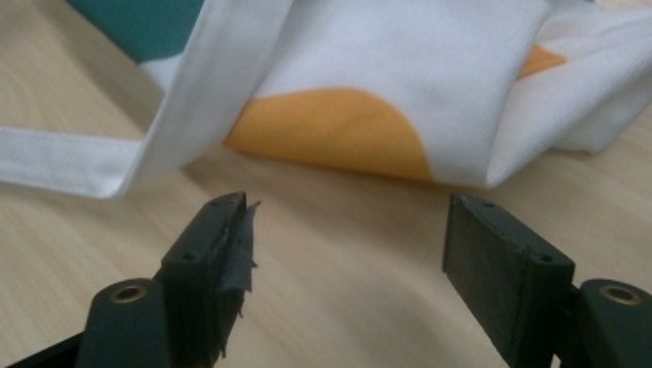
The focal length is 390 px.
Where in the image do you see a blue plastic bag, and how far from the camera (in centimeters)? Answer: not in this picture
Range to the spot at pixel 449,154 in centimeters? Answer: 13.5 centimetres
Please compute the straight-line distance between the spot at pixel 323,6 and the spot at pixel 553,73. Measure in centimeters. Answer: 9.3 centimetres
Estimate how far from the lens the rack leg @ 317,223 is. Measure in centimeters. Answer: not in this picture
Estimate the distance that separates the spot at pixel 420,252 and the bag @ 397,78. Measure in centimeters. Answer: 6.5 centimetres
